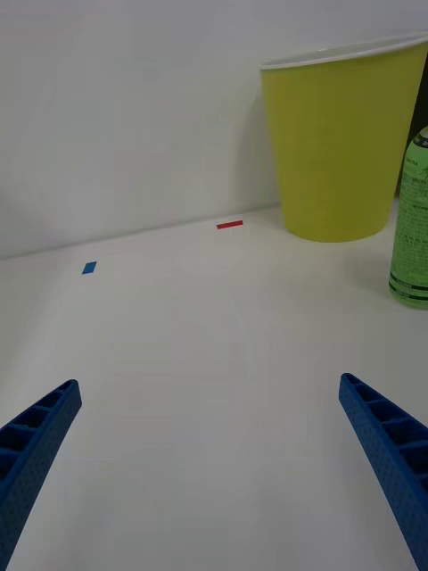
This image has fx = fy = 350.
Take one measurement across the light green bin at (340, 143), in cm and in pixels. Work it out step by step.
Actual span ≈ 27.3 cm
Edges: (342, 49), (374, 233)
Span in the image = √((374 - 342)² + (233 - 49)²) = 187 px
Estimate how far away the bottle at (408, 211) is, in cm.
34.3
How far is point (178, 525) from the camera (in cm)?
21.9
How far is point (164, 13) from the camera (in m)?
0.474
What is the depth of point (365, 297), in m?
0.389
